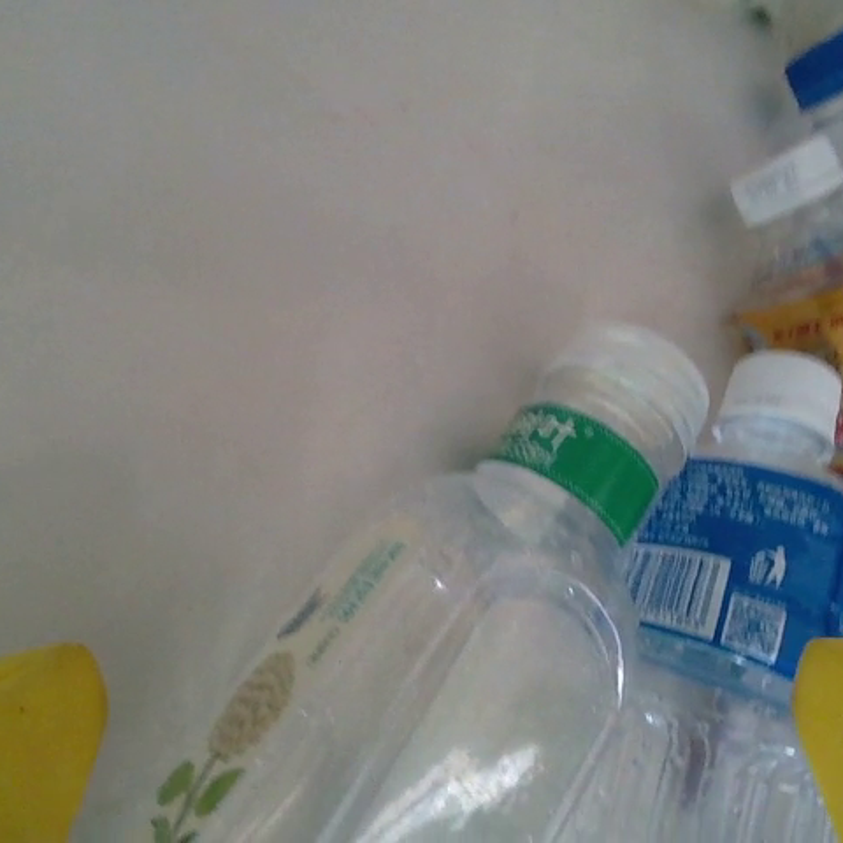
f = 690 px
Suppose a hand presses on the camera-view left side of the blue label at column 756, row 561 and shoves it sideways; will the blue label at column 756, row 561 go toward the gripper or away from the gripper?
Away from the gripper.

To slide the white label at column 803, row 174 toward the centre of the photo, which side of it should you push on, left or right?
Right.

In the camera's view, would moving the gripper a little to the left bring it sideways nearer to the white label at column 803, row 174?
No.

Suppose the planner mirrors the frame horizontally. Which side, left or right, holds the blue label at column 756, row 561?
Left.

